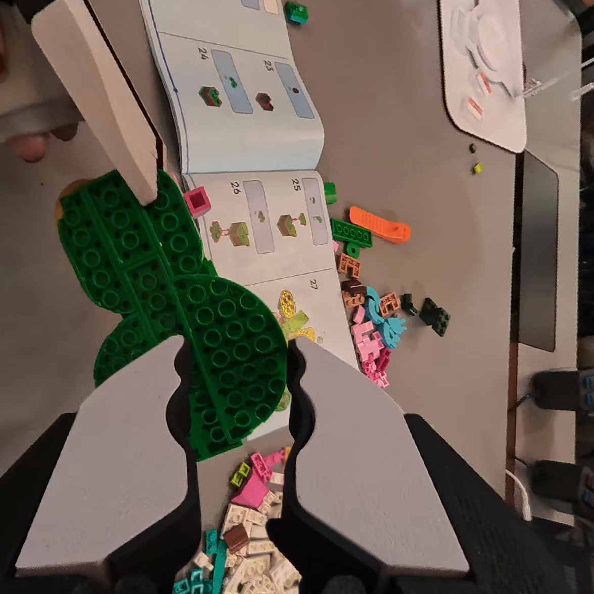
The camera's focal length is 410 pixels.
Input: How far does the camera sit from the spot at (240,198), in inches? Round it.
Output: 12
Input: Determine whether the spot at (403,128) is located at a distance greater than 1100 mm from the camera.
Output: no
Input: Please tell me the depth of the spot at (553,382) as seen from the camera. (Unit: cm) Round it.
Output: 53
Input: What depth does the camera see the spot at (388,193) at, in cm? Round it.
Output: 43
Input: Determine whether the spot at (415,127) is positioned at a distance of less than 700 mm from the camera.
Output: yes
